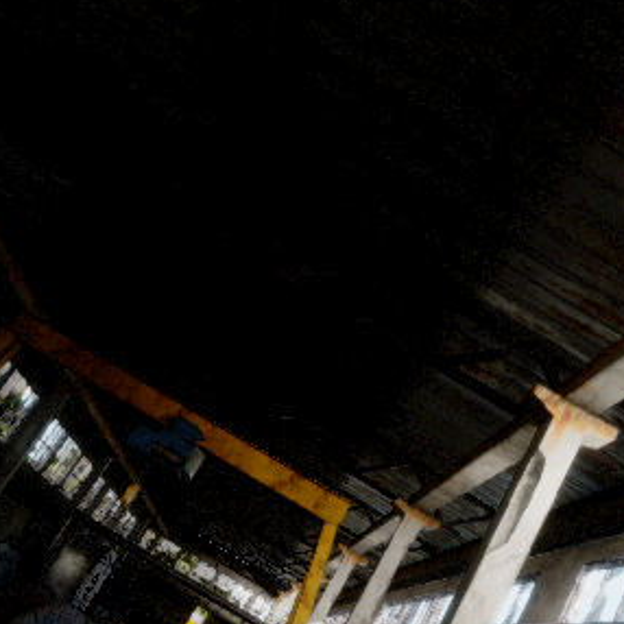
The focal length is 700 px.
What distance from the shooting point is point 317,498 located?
53.3ft

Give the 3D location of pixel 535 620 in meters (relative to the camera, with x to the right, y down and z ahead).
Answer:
(4.63, 6.39, 13.42)

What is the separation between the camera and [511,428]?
36.6 ft

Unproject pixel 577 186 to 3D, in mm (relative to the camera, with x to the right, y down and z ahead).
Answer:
(3239, -1403, 9075)

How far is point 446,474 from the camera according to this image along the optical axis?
14.3m

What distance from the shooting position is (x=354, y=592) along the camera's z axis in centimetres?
3937

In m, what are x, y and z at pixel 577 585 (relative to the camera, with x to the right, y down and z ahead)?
(5.18, 5.37, 12.83)

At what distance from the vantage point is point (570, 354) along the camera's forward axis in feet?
38.1

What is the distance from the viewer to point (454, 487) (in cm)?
1398

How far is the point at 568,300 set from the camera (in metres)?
10.7

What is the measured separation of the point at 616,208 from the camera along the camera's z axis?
29.5 ft

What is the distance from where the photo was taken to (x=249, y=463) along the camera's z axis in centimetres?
1643
